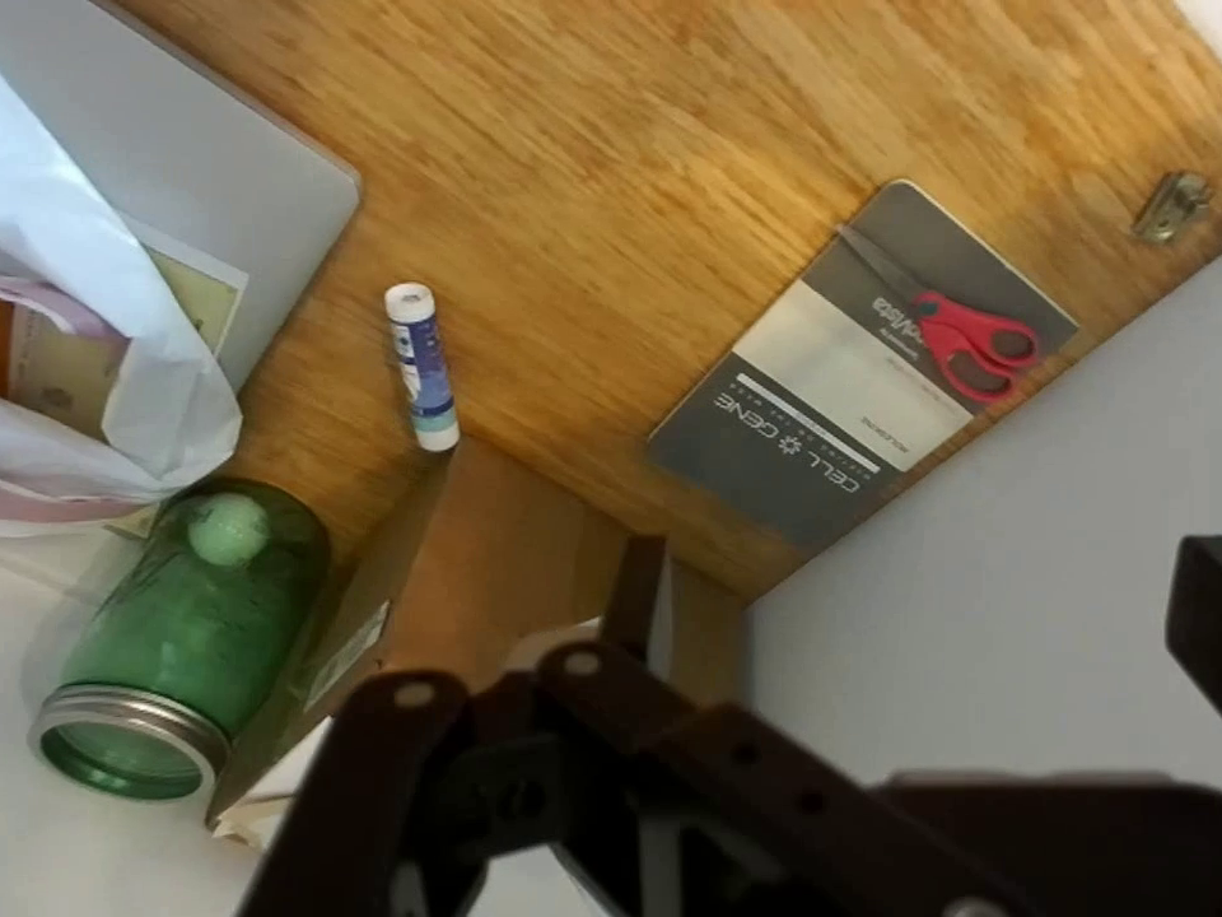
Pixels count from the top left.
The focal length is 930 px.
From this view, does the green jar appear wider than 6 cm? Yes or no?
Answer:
yes
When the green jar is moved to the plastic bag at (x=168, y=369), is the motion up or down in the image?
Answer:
up
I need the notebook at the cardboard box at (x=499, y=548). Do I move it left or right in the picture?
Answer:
left
